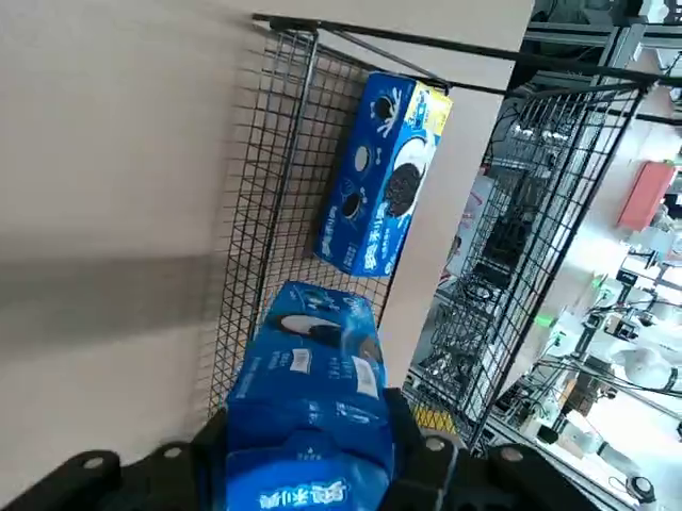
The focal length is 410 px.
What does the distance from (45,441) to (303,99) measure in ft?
0.96

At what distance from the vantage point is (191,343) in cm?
34.5

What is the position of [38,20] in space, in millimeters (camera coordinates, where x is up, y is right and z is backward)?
(113, -145, -197)

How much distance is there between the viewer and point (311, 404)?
0.12m

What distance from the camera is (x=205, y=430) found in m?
0.12

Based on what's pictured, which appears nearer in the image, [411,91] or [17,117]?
[17,117]

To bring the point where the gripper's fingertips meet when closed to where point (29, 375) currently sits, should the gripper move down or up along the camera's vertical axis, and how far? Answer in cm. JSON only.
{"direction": "down", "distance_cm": 2.0}

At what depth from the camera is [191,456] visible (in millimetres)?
103

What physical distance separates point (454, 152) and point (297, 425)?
19.21 inches

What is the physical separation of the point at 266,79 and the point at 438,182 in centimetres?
30.5

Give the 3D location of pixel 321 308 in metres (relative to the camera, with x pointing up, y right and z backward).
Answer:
(-0.024, -0.010, -0.195)

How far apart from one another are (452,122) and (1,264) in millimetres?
460

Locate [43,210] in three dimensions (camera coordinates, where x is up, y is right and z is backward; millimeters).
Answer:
(26, -168, -229)

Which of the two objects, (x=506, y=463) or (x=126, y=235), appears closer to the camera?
(x=506, y=463)

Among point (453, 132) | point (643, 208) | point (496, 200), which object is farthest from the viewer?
point (643, 208)

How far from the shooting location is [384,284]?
0.53m

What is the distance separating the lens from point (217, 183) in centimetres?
30.3

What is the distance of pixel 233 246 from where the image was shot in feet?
1.11

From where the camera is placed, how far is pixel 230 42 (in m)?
0.27

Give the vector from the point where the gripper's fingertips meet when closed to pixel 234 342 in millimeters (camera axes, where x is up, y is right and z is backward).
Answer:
(-24, -90, -223)

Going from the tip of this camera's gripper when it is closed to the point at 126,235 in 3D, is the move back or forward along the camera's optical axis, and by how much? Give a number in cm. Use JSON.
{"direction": "forward", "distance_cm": 11.3}

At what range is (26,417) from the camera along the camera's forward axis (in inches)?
10.60

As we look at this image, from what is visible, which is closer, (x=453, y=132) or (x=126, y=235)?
(x=126, y=235)

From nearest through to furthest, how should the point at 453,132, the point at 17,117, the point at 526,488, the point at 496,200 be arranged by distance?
the point at 526,488, the point at 17,117, the point at 453,132, the point at 496,200

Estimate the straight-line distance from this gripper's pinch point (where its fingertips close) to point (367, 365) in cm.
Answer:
2.5

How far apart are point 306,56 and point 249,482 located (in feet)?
0.96

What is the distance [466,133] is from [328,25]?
35.3 centimetres
